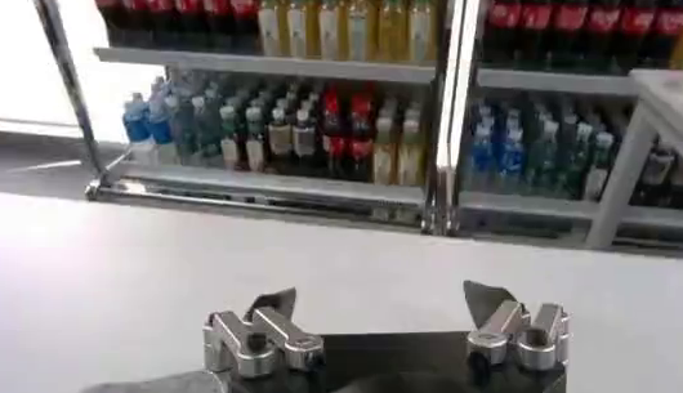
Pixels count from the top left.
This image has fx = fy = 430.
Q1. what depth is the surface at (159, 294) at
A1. ~12.2in

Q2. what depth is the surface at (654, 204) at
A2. ~41.0in

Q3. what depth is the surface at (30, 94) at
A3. ~83.7in

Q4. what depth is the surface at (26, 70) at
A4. ~81.0in

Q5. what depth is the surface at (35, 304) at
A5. ~11.9in

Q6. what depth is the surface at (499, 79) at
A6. ~38.0in

